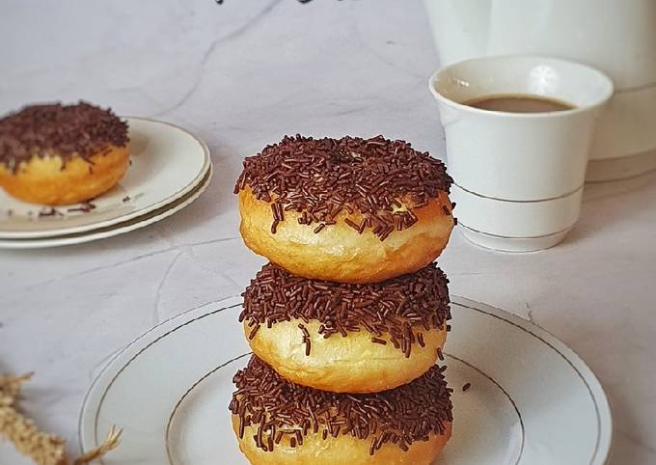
Do you think the donut near (338, 422) or the white coffee cup near (518, 147) is closer to the camera? Answer in JSON. Answer: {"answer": "donut"}
Find the distance between the cup rim near (513, 114) and the camera. Measure in metres. No need to be exact. Answer in JSON. Answer: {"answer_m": 0.58}
Judging by the image, how wide do you think the white coffee cup near (518, 147) is? Measure in metres. No need to be exact. Answer in JSON. Answer: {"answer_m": 0.09}
Please estimate the real-world length of the cup rim near (513, 114), taking its longest visible dimension. Measure in metres. No need to be exact. Answer in JSON. Answer: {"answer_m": 0.08}
What's your best estimate of how long the donut near (338, 422) is? Measure in metres. No need to be exact. Answer in JSON. Answer: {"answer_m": 0.07}
